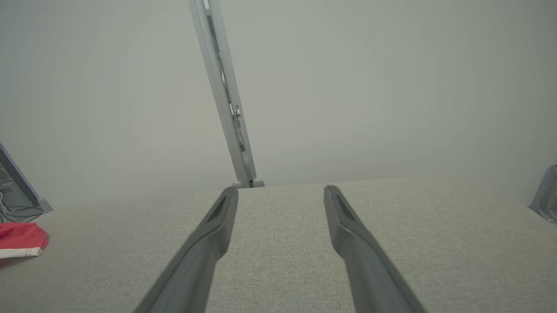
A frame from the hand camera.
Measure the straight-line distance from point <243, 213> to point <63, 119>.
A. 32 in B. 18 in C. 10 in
A. 32 in
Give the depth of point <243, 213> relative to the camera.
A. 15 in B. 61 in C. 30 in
A. 15 in
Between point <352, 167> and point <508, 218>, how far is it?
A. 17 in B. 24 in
A. 17 in
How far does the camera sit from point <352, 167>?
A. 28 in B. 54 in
A. 28 in
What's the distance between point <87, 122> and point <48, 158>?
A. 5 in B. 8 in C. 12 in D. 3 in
C. 12 in
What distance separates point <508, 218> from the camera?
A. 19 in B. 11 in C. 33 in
B. 11 in
